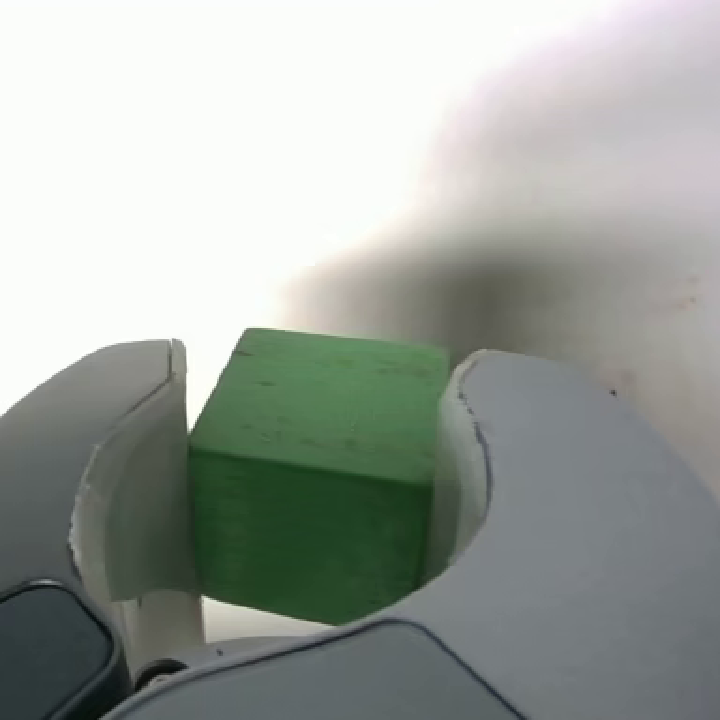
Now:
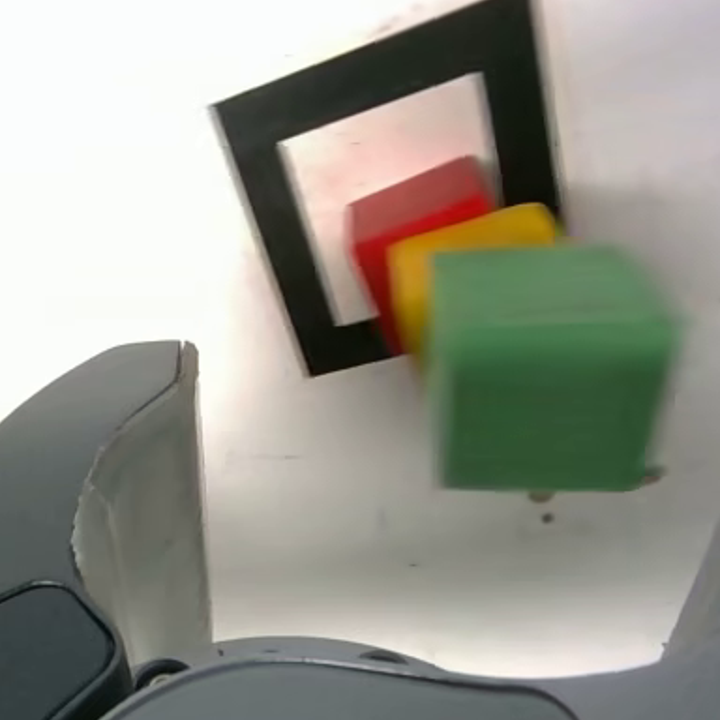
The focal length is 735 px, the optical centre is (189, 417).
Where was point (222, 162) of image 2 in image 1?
hidden
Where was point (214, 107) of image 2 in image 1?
hidden
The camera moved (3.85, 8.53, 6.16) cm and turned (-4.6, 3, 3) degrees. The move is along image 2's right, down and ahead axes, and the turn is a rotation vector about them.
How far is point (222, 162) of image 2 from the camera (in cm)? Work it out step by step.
Match in image 1: hidden, so can't triangulate
Depth ≈ 24.5 cm
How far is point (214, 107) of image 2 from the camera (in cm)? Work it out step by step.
Match in image 1: hidden, so can't triangulate
Depth ≈ 23.6 cm
